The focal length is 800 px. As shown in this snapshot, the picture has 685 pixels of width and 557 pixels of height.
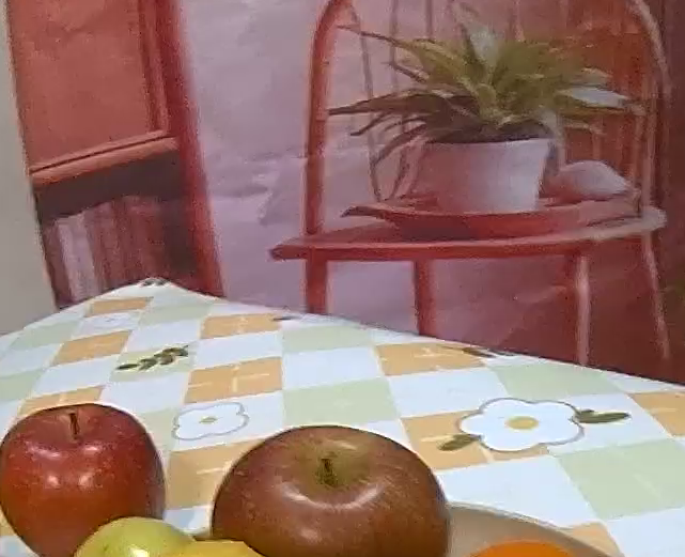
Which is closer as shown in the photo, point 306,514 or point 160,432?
point 306,514

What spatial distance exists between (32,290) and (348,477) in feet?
3.77

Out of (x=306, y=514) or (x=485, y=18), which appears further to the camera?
(x=485, y=18)

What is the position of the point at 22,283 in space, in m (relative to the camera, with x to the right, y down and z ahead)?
(-0.518, -0.018, 1.227)

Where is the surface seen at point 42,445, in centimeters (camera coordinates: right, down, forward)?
(-10.8, 5.2, 26.5)

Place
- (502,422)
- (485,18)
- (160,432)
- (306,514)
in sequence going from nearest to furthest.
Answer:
(306,514), (502,422), (160,432), (485,18)

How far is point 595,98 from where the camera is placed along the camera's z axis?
88.1 cm

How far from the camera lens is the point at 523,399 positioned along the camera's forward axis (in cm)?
37.2

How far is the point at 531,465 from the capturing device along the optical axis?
0.31 meters

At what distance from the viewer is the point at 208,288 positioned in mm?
923

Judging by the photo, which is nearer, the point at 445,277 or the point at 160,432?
the point at 160,432

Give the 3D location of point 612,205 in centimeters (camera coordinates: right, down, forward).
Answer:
(31.3, -9.5, 91.2)

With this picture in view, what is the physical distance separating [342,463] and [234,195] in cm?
72.2

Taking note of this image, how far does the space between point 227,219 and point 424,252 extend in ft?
0.75

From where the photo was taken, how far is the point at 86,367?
1.678 feet

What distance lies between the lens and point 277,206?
0.91 meters

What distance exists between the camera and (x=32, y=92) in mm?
860

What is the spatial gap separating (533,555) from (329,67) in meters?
0.75

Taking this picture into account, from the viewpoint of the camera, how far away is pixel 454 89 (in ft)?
2.88

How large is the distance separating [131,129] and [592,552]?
0.78 meters

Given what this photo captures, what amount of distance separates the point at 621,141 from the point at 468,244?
0.22 metres

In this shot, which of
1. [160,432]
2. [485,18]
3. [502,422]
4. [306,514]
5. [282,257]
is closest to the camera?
[306,514]

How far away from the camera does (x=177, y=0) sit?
841 millimetres
